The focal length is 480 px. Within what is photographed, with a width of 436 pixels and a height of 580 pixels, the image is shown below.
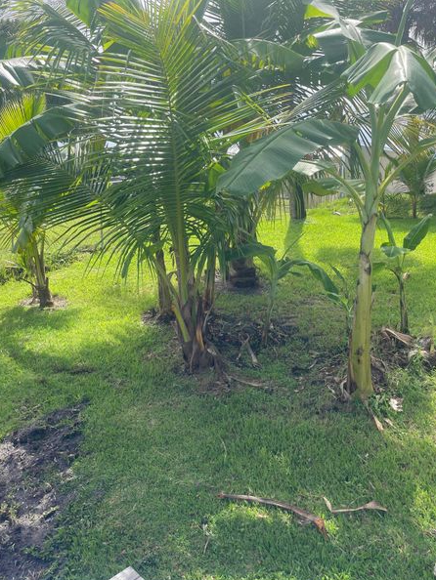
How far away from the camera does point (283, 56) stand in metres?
3.30

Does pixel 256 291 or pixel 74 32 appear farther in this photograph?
pixel 256 291

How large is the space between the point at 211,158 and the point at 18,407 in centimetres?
225

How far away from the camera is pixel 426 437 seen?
9.29 feet

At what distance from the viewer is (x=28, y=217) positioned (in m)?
3.28

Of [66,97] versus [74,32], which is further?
[74,32]

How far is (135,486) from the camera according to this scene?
2.56 m

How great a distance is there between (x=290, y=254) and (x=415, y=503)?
15.9ft

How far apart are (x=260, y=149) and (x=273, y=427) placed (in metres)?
1.69

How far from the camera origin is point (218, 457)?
275cm

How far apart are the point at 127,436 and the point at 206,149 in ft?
6.09

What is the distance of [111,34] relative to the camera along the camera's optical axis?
118 inches

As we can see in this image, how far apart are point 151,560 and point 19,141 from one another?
7.84 ft

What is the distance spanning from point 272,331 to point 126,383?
1.38 m

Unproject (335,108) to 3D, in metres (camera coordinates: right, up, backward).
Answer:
(0.91, 1.40, -3.71)

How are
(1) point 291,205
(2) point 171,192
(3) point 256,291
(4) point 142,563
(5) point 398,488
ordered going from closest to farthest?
(4) point 142,563 < (5) point 398,488 < (2) point 171,192 < (3) point 256,291 < (1) point 291,205

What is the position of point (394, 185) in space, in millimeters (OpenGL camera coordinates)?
(4462, 2657, -12150)

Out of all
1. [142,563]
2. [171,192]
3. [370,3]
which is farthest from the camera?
[370,3]

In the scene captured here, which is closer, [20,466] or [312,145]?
[312,145]

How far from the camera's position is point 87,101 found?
9.69 ft

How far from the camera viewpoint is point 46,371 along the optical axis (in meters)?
4.03

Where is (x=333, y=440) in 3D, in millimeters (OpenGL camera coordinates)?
(692, -903, -2853)

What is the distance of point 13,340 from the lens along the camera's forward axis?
4.75 m
